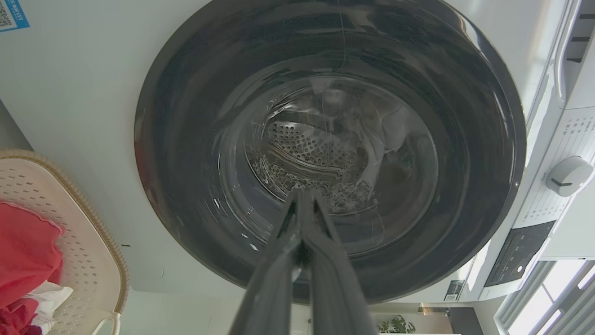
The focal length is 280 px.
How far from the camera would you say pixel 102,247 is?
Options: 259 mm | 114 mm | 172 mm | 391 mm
391 mm
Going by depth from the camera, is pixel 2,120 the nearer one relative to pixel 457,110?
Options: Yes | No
No
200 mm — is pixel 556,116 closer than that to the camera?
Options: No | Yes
No
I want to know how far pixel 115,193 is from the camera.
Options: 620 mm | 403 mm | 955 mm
403 mm
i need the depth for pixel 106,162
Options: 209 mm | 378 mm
378 mm
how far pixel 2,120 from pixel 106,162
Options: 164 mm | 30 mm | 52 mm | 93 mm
164 mm
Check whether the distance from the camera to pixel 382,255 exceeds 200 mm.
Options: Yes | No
Yes
